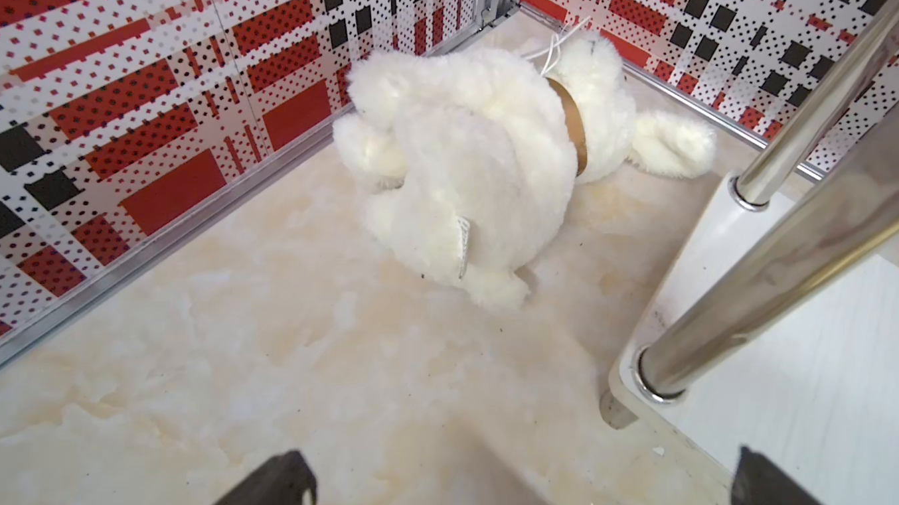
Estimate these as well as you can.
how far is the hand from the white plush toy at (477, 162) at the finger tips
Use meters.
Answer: 0.168 meters
